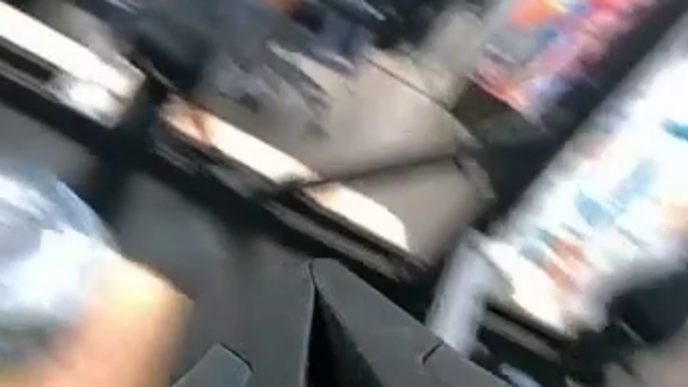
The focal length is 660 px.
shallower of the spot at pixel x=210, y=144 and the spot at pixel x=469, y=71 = spot at pixel x=210, y=144
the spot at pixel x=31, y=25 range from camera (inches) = 27
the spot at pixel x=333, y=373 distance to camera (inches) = 3
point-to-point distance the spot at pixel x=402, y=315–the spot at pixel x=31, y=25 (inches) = 29
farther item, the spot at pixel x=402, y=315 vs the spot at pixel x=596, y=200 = spot at pixel x=596, y=200
